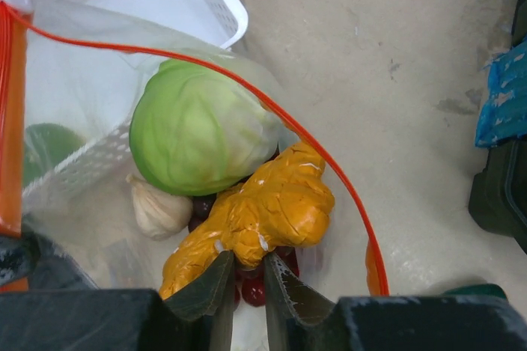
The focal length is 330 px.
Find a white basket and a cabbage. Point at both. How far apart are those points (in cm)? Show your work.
White basket: at (209, 16), depth ≈ 35.0 cm
Cabbage: at (203, 129), depth ≈ 17.3 cm
Gap across the image ≈ 15.0 cm
Depth gap = 35.0 - 17.3 = 17.7 cm
Distance = sqrt(gap across the image^2 + depth gap^2) = sqrt(15.0^2 + 17.7^2) = 23.2 cm
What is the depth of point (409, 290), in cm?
29.6
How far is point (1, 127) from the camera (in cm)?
10.7
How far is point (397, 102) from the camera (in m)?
0.31
